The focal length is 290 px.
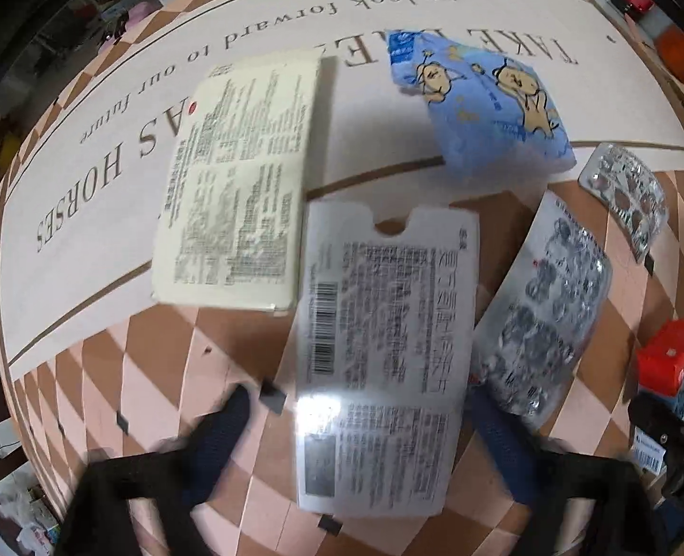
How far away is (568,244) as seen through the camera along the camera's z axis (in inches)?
3.91

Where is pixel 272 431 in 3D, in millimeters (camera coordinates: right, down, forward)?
(-31, 65, 110)

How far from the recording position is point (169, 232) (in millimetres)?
115

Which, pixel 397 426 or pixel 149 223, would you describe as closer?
pixel 397 426

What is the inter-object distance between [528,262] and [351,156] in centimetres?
8.4

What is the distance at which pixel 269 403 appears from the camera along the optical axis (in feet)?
0.365

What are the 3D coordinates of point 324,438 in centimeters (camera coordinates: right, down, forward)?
(-0.7, 6.2, 10.2)

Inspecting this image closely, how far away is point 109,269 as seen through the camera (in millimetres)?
125

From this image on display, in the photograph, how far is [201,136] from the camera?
4.61 inches

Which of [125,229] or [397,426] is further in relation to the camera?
[125,229]

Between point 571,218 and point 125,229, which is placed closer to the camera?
point 571,218

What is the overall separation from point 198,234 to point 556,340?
0.159 m

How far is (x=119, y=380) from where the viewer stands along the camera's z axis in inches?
4.77

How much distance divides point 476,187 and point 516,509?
0.531ft

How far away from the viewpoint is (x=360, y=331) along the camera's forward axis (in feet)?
0.336

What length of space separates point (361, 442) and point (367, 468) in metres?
0.013

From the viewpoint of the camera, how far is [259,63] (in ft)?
0.390

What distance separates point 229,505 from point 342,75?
22.5 cm

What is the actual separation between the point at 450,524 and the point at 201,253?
17.4cm

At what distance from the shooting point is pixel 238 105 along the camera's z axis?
0.117 m

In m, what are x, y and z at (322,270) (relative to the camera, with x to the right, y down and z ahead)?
(-0.007, -0.003, 0.105)
